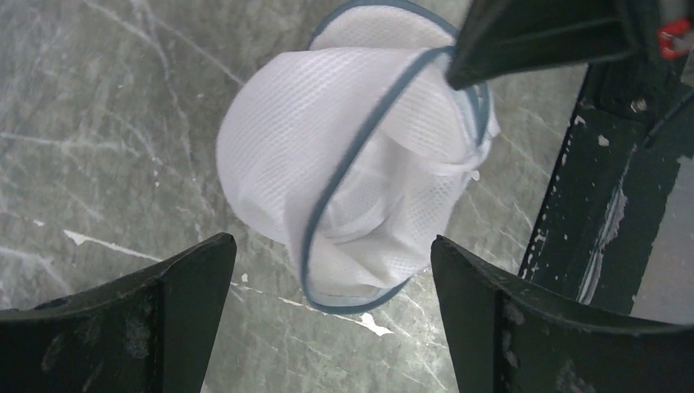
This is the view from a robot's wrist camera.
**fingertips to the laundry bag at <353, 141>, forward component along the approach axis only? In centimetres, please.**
4.4

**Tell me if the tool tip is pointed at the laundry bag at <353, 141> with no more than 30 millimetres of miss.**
Yes.

